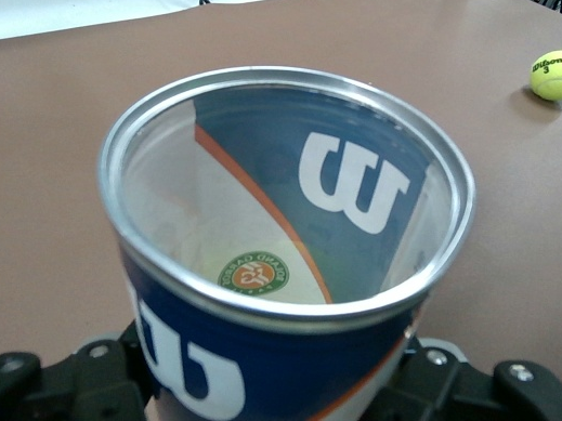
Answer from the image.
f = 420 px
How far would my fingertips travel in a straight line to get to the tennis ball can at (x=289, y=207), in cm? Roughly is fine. Looks like 5 cm.
